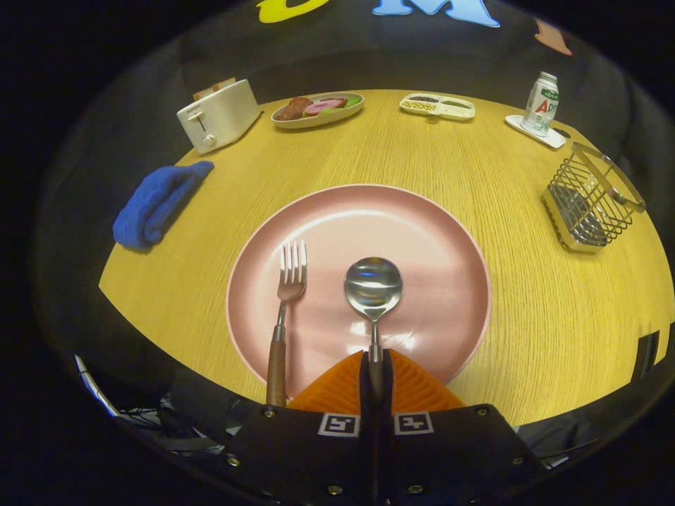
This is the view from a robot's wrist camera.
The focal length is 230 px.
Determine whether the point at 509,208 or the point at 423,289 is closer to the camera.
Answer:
the point at 423,289
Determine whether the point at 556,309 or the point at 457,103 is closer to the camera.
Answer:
the point at 556,309
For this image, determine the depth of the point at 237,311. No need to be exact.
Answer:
17 centimeters
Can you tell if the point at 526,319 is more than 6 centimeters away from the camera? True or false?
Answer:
true
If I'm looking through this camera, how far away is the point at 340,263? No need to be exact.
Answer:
19 centimeters
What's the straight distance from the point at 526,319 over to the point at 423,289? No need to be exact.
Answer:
9 centimeters
